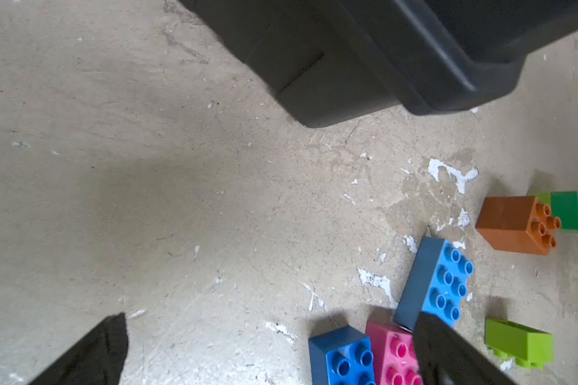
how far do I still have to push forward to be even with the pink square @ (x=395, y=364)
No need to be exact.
Approx. 5 centimeters
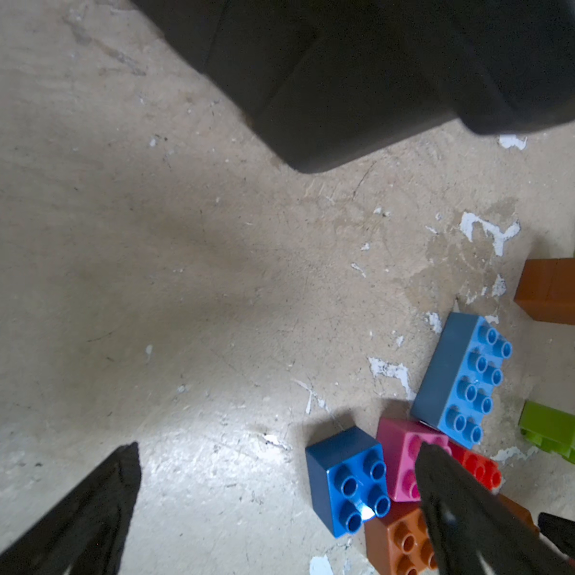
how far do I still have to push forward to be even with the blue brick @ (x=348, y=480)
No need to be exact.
Approx. 3 centimeters
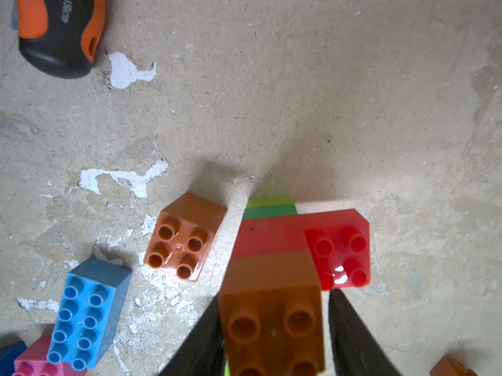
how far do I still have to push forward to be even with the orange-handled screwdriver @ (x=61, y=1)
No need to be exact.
Approx. 7 centimeters
